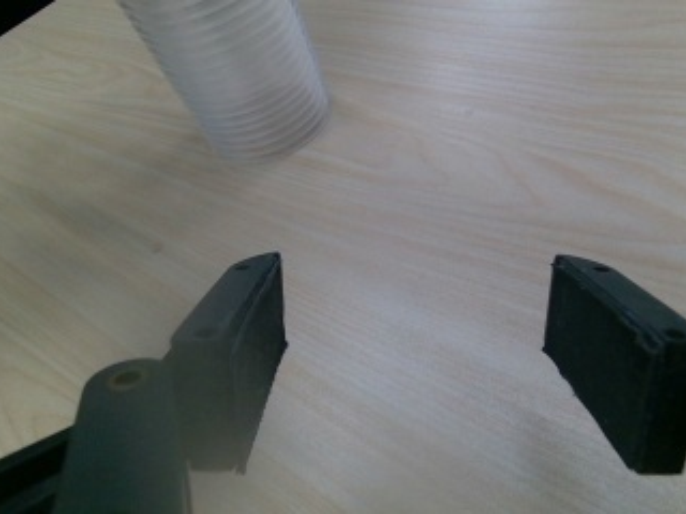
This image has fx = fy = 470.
Give me the depth of the cup. I need it in meters. Roughly is fine.
The camera is 0.20 meters from the cup.
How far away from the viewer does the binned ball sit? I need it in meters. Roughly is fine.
This photo doesn't show any binned ball.
Camera distance of pixel (82, 268)? I need it in meters. Roughly is fine.
0.23 meters, roughly.
